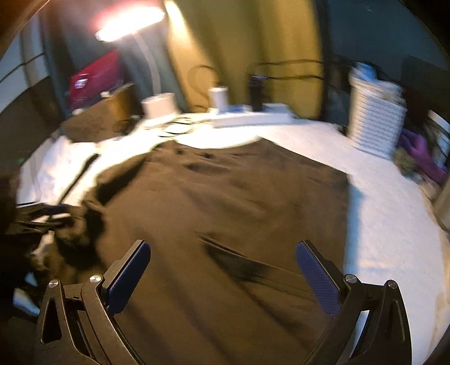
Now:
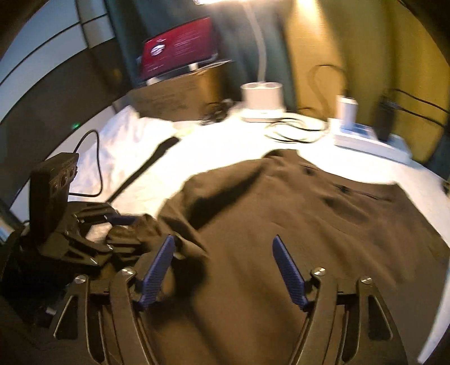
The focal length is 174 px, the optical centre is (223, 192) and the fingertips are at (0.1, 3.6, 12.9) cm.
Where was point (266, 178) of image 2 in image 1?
[148, 163]
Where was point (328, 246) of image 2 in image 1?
[187, 195]
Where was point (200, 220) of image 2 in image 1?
[105, 199]
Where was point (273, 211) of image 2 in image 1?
[150, 183]
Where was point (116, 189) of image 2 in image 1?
[58, 200]
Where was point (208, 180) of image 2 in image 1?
[107, 172]
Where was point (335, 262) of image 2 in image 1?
[193, 205]
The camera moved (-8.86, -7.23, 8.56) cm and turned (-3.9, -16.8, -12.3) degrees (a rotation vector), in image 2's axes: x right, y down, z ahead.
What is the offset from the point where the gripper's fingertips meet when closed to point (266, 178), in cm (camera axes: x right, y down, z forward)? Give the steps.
Match in image 1: (148, 163)
Lens distortion: too large to triangulate
Depth ≈ 22.6 cm
Right of the camera = (x - centre x) * depth / focal length = (266 - 223) * 22.6 / 174 = 5.6 cm
Down from the camera = (y - centre y) * depth / focal length = (178 - 192) * 22.6 / 174 = -1.8 cm
Offset = (right, down, depth) - fingertips = (5.6, -1.8, 22.6) - (0.1, 3.6, 12.9) = (5.5, -5.4, 9.7) cm
If I closed now, would that point be between the fingertips? no
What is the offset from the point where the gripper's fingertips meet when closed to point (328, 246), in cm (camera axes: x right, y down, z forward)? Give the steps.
Match in image 1: (187, 195)
Lens distortion: too large to triangulate
Depth ≈ 15.3 cm
Right of the camera ≈ 11.1 cm
Down from the camera ≈ 5.6 cm
Offset = (right, down, depth) - fingertips = (11.1, 5.6, 15.3) - (0.1, 3.6, 12.9) = (11.0, 2.0, 2.4) cm
If I closed now, would that point be between the fingertips? no
